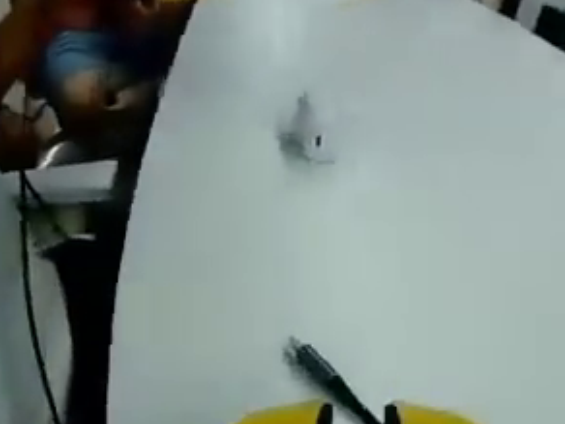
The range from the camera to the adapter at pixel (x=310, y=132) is 0.265 meters.
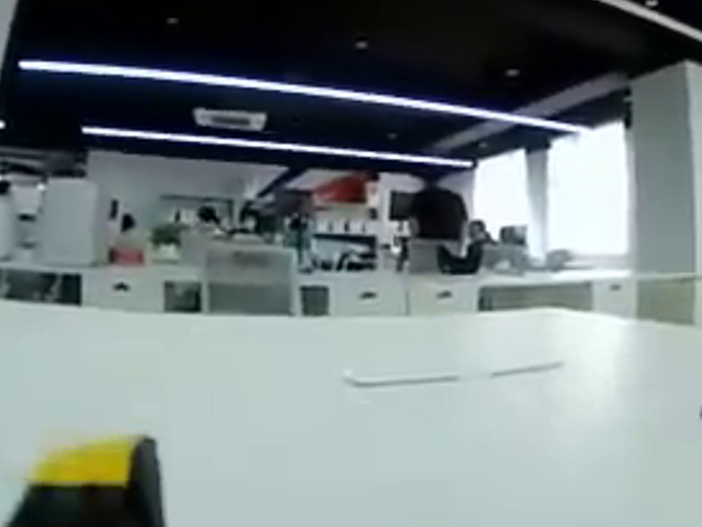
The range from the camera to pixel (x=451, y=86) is 5.307 meters.
